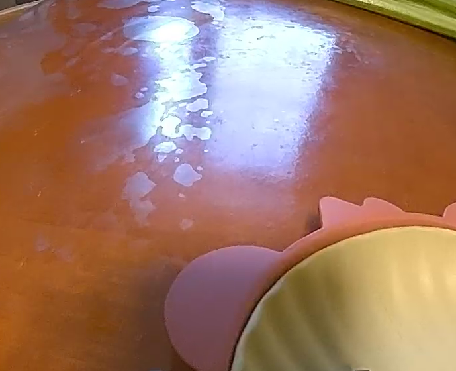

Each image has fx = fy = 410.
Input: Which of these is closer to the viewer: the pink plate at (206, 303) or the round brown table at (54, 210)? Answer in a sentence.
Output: The pink plate is in front.
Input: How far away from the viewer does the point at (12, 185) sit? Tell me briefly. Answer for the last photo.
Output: Estimated at 18.0 cm.
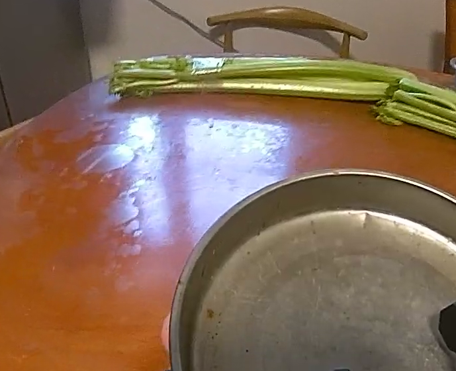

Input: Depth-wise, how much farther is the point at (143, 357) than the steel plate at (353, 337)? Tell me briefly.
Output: Close to 8.7 cm.
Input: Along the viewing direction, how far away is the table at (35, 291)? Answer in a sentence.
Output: I'd say 26.3 cm.
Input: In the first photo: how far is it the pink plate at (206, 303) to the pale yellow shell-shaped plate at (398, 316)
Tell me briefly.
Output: Close to 6.9 cm.
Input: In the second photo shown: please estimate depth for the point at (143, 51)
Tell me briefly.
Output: 135.0 cm or so.
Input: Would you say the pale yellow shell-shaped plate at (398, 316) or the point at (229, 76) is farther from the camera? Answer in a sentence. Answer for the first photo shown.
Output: The point at (229, 76) is the farther one.
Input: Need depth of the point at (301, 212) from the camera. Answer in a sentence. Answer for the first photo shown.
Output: I'd estimate 18.4 cm.
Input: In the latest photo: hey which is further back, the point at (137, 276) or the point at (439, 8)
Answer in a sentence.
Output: I think the point at (439, 8).
